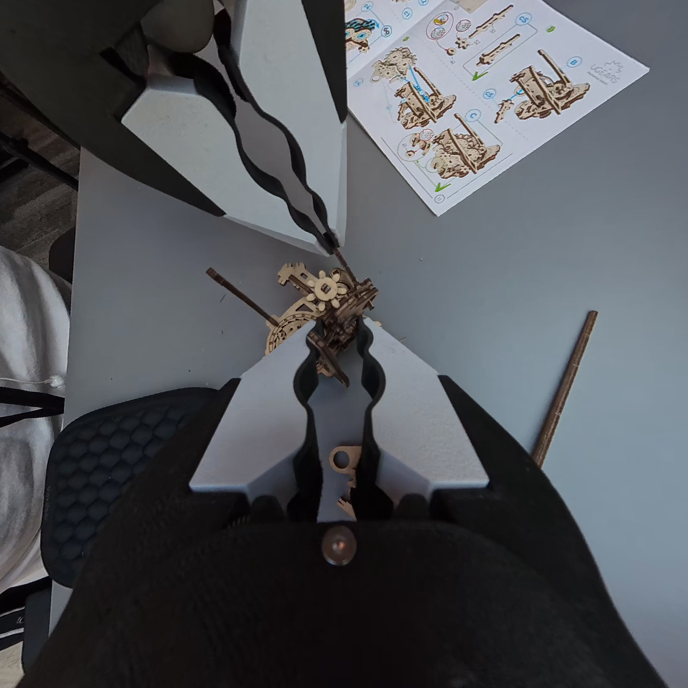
From the camera, how far is the small dark wooden block assembly at (348, 301), in cm?
=> 12.7
What is the true 3D distance from the small dark wooden block assembly at (348, 301) to the spot at pixel (65, 44), in cm?
=> 10.5
Which one is more distant from the lens: the spot at pixel (349, 186) or the pale cog at (323, 289)?
=> spot at pixel (349, 186)
